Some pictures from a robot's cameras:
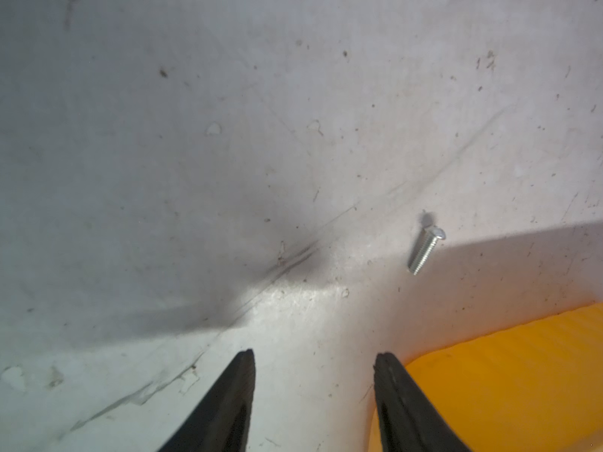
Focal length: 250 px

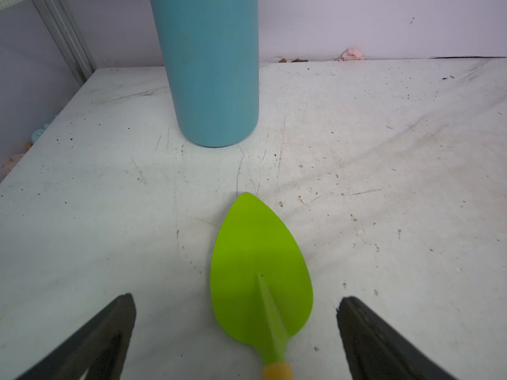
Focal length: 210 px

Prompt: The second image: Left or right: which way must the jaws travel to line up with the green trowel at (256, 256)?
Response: right

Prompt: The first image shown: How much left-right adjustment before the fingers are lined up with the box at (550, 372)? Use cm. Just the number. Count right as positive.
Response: 12.0

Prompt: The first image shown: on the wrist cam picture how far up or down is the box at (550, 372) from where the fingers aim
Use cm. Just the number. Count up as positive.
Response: -3.6

